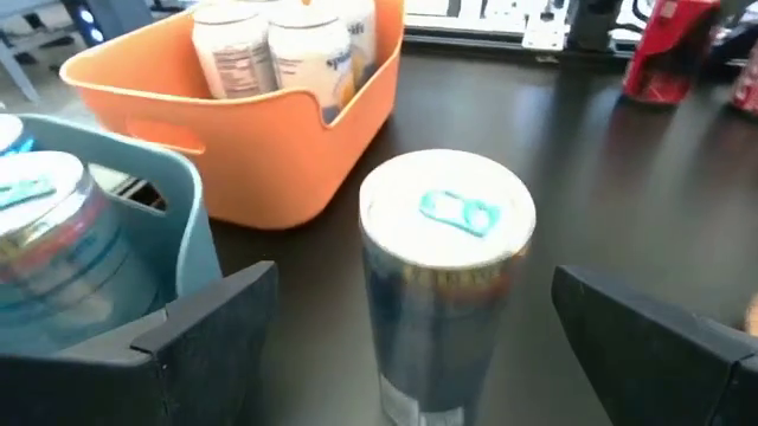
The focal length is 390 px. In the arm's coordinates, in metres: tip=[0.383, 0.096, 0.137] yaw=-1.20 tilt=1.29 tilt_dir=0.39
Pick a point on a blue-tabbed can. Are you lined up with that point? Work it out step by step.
Blue-tabbed can: pixel (448, 218)
Spot straight below the gripper: (418, 283)
Gap right in the picture ≈ 0.009 m
Gap up in the picture ≈ 0.008 m
Picture right, in the arm's axes = (cos(yaw), sin(yaw)) = (cos(-1.20), sin(-1.20)) = (0.362, -0.932)
Picture up, in the arm's axes = (-sin(yaw), cos(yaw)) = (0.932, 0.362)
Move = gap right × picture right + gap up × picture up = 0.009 × (0.362, -0.932) + 0.008 × (0.932, 0.362) = (0.011, -0.005) m
Goal = tip + move = (0.383, 0.096) + (0.011, -0.005) = (0.394, 0.091) m
Distance to move = √(0.011² + (-0.005)²) = 0.012 m
Lined up (within 0.02 m)? 0.012 < 0.02, so yes
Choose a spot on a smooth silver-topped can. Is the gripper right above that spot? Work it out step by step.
Smooth silver-topped can: pixel (77, 279)
Spot straight below the gripper: (418, 283)
Gap right in the picture ≈ -0.116 m
Gap up in the picture ≈ 0.015 m
Picture right, in the arm's axes = (cos(yaw), sin(yaw)) = (cos(-1.20), sin(-1.20)) = (0.362, -0.932)
Picture up, in the arm's axes = (-sin(yaw), cos(yaw)) = (0.932, 0.362)
Move = gap right × picture right + gap up × picture up = -0.116 × (0.362, -0.932) + 0.015 × (0.932, 0.362) = (-0.028, 0.114) m
Goal = tip + move = (0.383, 0.096) + (-0.028, 0.114) = (0.355, 0.210) m
Distance to move = √((-0.028)² + 0.114²) = 0.117 m
Lined up (within 0.02 m)? 0.117 ≥ 0.02, so no
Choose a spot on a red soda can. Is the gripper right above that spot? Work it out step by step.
Red soda can: pixel (678, 36)
Spot straight below the gripper: (418, 283)
Gap right in the picture ≈ 0.284 m
Gap up in the picture ≈ 0.339 m
Picture right, in the arm's axes = (cos(yaw), sin(yaw)) = (cos(-1.20), sin(-1.20)) = (0.362, -0.932)
Picture up, in the arm's axes = (-sin(yaw), cos(yaw)) = (0.932, 0.362)
Move = gap right × picture right + gap up × picture up = 0.284 × (0.362, -0.932) + 0.339 × (0.932, 0.362) = (0.419, -0.142) m
Goal = tip + move = (0.383, 0.096) + (0.419, -0.142) = (0.802, -0.046) m
Distance to move = √(0.419² + (-0.142)²) = 0.442 m
Lined up (within 0.02 m)? 0.442 ≥ 0.02, so no
